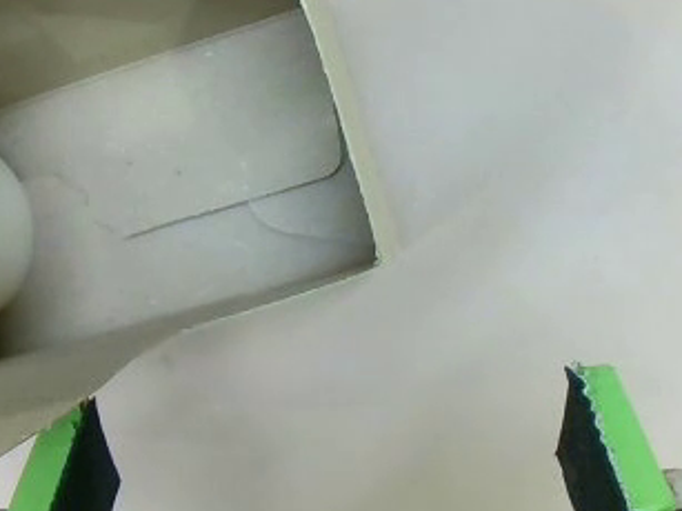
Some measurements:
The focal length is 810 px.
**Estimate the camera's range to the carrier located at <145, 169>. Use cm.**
The distance between the lens and the carrier located at <145, 169> is 25.0 cm.

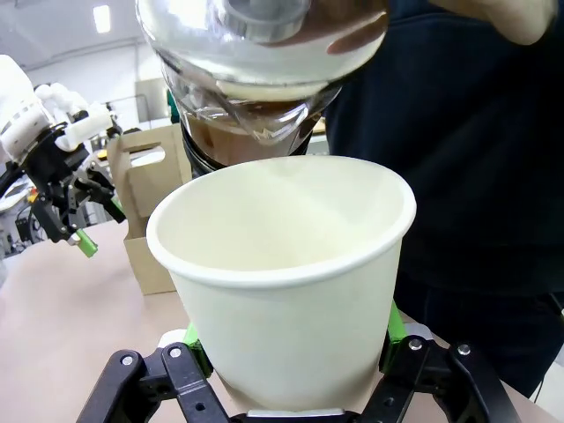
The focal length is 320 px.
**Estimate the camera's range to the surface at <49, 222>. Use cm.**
The distance between the lens and the surface at <49, 222> is 32.3 cm.

